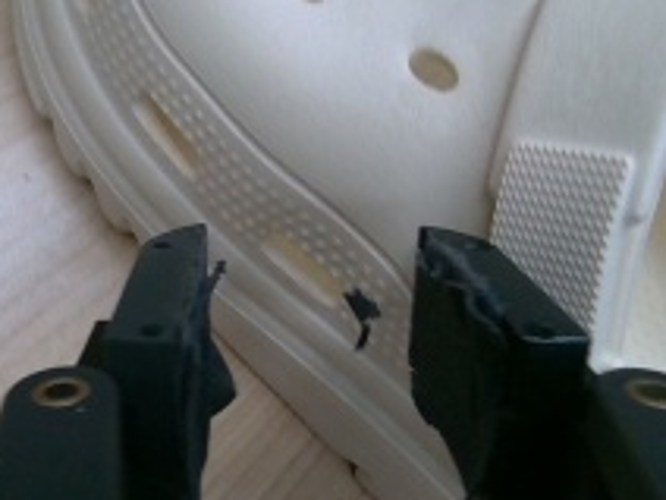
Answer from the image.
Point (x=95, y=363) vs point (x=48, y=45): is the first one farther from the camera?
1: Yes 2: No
2
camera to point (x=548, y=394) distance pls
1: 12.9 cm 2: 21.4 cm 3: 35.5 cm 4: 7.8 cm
4
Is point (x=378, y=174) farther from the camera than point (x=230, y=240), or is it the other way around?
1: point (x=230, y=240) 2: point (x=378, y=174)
1
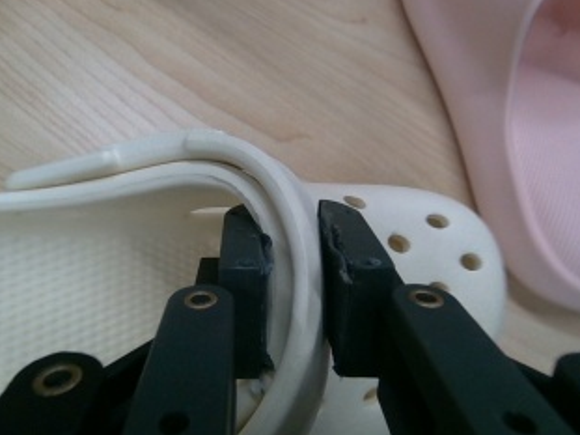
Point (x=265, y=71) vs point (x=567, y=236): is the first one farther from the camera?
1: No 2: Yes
2
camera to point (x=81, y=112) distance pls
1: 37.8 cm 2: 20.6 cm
2
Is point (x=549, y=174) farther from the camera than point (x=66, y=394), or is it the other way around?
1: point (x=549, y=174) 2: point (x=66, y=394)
1
